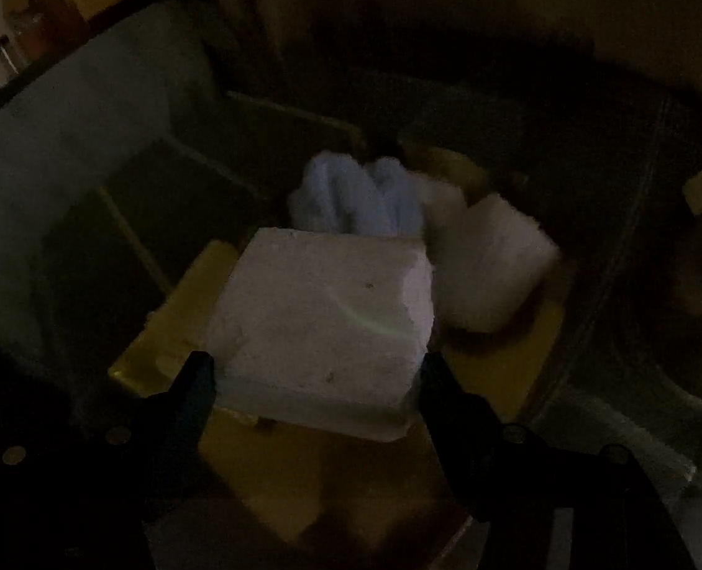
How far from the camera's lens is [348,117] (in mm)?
357

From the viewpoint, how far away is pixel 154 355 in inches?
6.72

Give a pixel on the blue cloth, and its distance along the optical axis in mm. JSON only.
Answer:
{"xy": [361, 199], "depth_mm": 203}

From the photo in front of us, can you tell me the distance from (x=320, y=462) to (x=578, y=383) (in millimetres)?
137

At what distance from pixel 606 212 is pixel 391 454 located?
0.702ft

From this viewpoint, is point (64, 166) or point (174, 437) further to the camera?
point (64, 166)

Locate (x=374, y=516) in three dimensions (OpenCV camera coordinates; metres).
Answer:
(0.012, 0.107, 0.155)

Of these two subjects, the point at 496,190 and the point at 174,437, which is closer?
the point at 174,437

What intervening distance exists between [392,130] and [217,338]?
0.275 m

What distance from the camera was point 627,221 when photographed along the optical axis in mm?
217

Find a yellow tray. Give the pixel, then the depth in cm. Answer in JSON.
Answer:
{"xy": [498, 372], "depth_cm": 18.6}

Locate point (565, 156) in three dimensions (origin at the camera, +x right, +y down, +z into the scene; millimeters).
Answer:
(175, -99, 263)

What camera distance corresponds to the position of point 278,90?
17.15 inches

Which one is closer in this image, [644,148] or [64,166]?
[644,148]

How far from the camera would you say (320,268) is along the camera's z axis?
13.3cm

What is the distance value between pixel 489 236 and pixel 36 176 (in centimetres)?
90.0

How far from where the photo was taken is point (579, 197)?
0.779 feet

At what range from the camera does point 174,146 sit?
0.415m

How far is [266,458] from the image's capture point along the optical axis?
181mm
